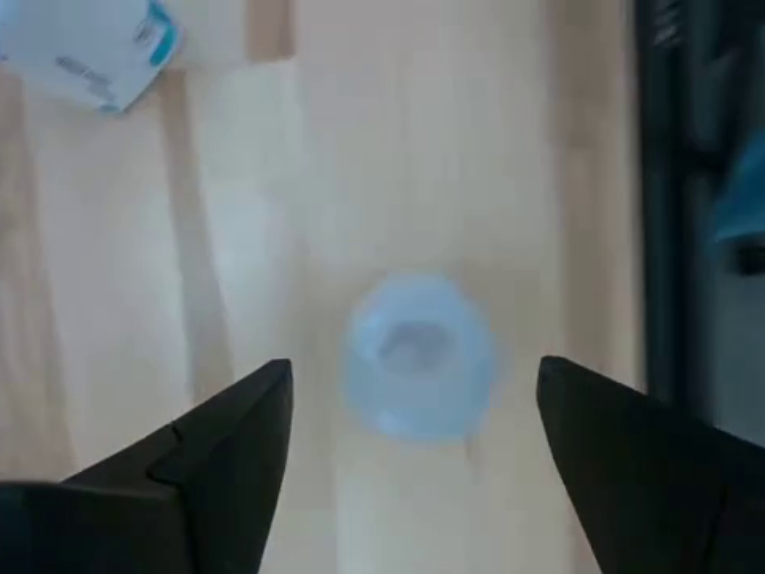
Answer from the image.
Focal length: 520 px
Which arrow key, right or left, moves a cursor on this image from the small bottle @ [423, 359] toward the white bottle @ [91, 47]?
Left.
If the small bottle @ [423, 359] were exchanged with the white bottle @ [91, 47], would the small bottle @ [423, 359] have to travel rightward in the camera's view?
No.
